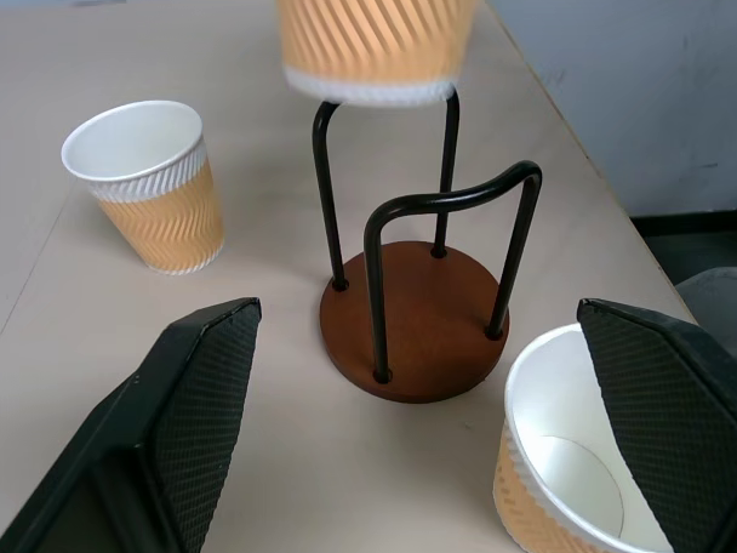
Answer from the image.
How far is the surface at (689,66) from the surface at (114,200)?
about 102.4 cm
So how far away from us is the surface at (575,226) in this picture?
about 31.4 cm
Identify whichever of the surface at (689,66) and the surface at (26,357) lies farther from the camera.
the surface at (689,66)
